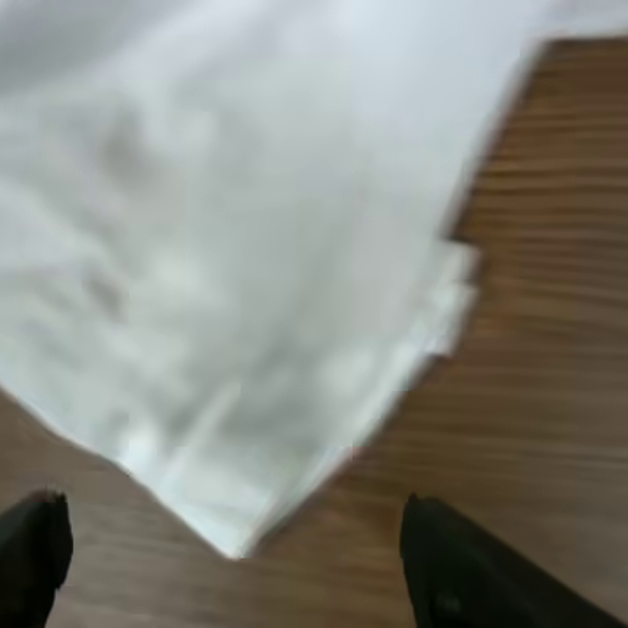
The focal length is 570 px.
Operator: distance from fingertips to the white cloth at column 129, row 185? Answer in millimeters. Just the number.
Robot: 87
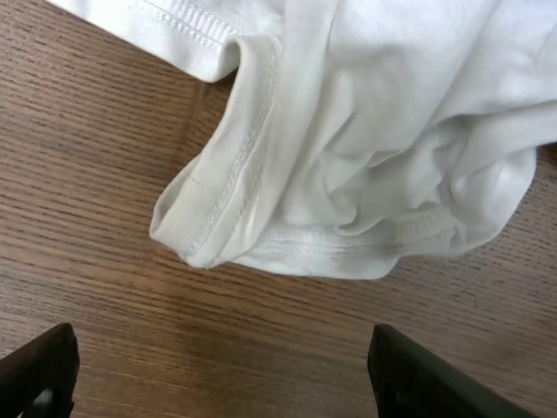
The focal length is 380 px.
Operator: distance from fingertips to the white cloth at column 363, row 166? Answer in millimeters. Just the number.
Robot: 76
